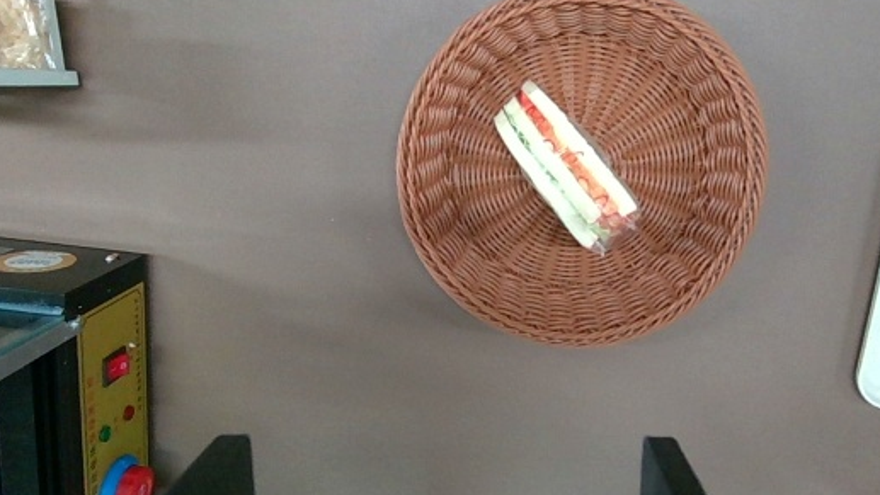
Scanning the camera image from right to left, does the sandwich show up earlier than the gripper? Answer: yes
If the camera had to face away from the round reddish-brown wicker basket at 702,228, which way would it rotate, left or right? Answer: left
